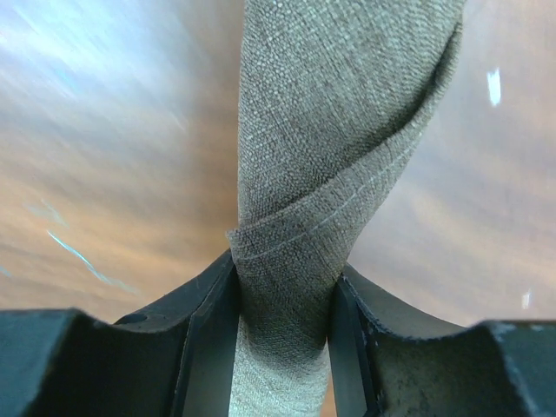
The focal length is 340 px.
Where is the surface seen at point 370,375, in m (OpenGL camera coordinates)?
(0.017, -0.033, -0.068)

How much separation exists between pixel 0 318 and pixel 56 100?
0.339ft

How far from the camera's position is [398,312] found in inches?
3.13

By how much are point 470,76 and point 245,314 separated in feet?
0.377

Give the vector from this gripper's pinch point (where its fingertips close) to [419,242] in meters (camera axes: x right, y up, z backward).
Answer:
(0.061, 0.005, -0.003)

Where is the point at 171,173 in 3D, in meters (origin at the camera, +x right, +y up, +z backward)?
(-0.043, 0.015, -0.129)

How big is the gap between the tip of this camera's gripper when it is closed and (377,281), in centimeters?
5.1

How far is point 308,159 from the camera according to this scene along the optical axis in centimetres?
10.0

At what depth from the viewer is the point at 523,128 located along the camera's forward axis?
0.123 m

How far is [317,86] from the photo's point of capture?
9.2 centimetres

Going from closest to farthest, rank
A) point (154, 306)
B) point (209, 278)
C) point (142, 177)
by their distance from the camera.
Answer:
point (154, 306)
point (209, 278)
point (142, 177)

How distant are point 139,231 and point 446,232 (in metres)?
0.132

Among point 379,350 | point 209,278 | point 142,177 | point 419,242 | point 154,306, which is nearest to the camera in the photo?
point 379,350

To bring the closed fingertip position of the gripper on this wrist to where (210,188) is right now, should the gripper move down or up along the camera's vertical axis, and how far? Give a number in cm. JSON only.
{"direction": "up", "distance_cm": 2.8}

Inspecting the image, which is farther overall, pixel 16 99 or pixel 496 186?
pixel 496 186

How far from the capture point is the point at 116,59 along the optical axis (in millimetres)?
106

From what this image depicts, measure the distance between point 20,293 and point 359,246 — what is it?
0.162 meters

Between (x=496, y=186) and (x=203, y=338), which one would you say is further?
(x=496, y=186)

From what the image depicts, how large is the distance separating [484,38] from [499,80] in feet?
0.051

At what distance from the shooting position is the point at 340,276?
110 mm

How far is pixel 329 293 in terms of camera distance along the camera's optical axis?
0.121m

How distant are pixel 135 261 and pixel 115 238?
0.048 feet

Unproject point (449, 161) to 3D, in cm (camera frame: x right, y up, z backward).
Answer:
(6.3, 2.0, -13.0)

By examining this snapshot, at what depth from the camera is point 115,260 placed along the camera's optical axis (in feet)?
0.499

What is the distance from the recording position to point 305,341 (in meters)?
0.131

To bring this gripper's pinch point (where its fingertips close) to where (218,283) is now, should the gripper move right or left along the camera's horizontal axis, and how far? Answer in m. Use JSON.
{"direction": "left", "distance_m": 0.019}
